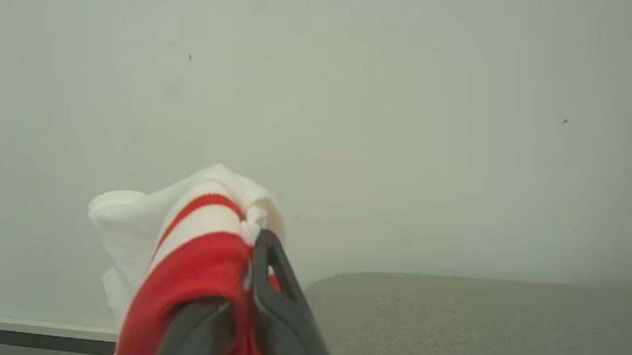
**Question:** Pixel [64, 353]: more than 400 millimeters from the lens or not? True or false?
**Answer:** True.

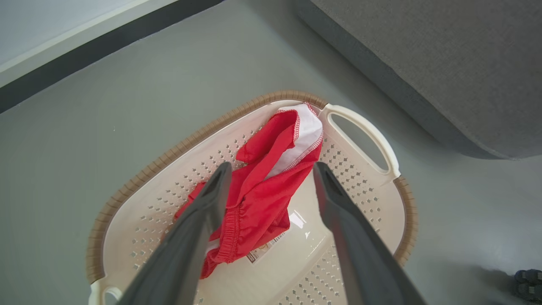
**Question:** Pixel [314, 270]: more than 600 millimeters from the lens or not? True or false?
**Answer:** False.

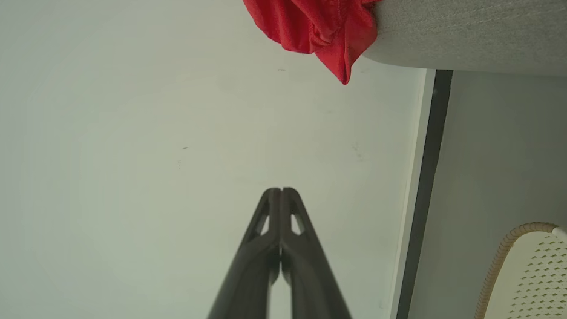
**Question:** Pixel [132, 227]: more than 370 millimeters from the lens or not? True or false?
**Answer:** True.

